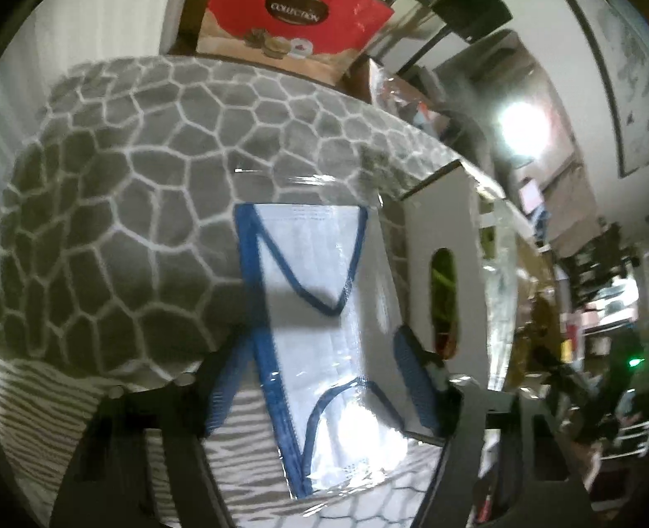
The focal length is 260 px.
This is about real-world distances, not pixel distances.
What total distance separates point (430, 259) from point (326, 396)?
0.11 m

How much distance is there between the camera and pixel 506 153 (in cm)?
49.5

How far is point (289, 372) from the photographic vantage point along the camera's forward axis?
123 mm

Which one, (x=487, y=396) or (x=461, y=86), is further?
(x=461, y=86)

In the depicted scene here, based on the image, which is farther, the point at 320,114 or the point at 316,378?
the point at 320,114

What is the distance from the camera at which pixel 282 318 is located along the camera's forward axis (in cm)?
12.9

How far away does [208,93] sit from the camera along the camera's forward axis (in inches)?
5.43

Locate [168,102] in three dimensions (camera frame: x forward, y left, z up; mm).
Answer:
(123, 105, 108)

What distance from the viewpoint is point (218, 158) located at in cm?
13.3

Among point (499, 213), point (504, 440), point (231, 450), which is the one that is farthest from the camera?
point (499, 213)

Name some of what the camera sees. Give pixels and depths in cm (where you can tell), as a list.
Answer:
- cardboard box (442, 228): 15.5 cm
- grey stone-patterned blanket (118, 212): 10.0 cm
- clear plastic wrapper (321, 311)

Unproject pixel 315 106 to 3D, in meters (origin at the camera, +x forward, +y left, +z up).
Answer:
(0.179, 0.007, 0.126)

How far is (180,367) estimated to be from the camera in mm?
100

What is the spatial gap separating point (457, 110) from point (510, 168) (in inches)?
11.34

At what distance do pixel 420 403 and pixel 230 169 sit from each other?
5.90 inches

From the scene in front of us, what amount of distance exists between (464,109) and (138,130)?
90.1 cm

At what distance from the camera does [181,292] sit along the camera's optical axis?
0.11 meters

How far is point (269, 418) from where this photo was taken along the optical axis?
11.2 cm
